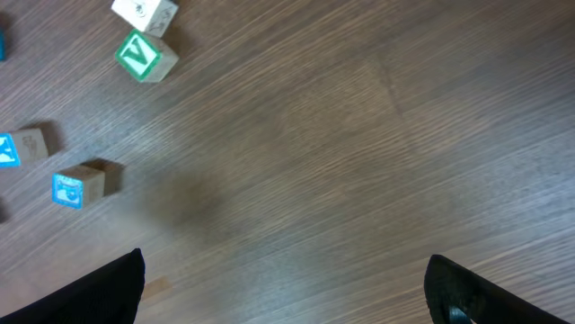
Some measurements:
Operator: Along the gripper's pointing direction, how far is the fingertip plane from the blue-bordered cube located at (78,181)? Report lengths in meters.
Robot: 0.155 m or so.
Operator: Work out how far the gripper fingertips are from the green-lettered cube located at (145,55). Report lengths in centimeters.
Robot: Around 20.4 cm, I'd say.
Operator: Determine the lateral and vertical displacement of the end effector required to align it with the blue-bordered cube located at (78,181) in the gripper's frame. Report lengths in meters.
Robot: The alignment correction needed for the blue-bordered cube located at (78,181) in the gripper's frame is 0.186 m left and 0.053 m down.
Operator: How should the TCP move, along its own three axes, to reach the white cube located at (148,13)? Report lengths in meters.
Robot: The fingertips will meet the white cube located at (148,13) after a gripper-frame move of 0.103 m left, 0.081 m up and 0.169 m forward.
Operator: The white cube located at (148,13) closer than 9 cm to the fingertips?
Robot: No.
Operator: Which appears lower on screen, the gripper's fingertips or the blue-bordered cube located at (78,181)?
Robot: In the image, the gripper's fingertips appear lower than the blue-bordered cube located at (78,181).
